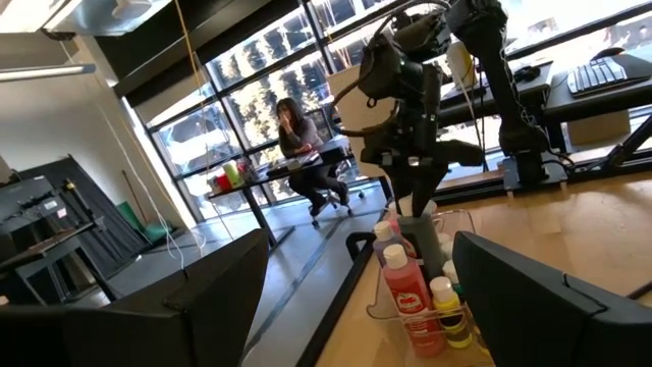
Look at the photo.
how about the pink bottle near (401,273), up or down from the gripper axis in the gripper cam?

Down

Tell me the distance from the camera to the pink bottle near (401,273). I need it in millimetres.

Approx. 432 mm

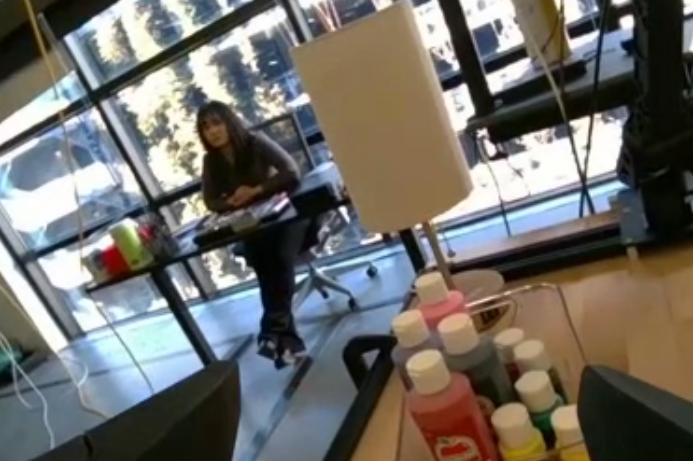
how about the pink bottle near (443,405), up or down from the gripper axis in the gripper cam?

Down

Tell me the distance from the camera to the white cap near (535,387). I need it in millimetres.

Approx. 468 mm

